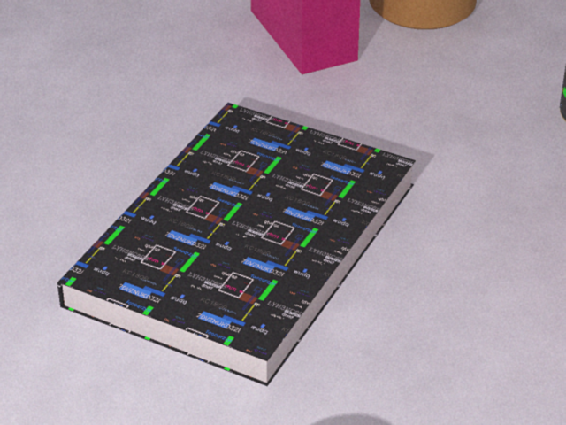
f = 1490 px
Question: which is nearer, the spot at pixel x=309, y=302 or the spot at pixel x=306, y=119
Answer: the spot at pixel x=309, y=302

Question: Tell me the distance from the viewpoint to the book at x=240, y=241.
Answer: roughly 97.4 centimeters

Question: Distance of the spot at pixel x=302, y=291 from the lens?
Answer: roughly 93.7 centimeters

Question: Compute the depth of the spot at pixel x=112, y=368 in camera coordinates.
Answer: roughly 91.6 centimeters

Question: depth of the spot at pixel x=241, y=272
Answer: roughly 95.1 centimeters

Question: From where this photo was taken, how far away is the spot at pixel x=194, y=334?
Answer: roughly 91.2 centimeters

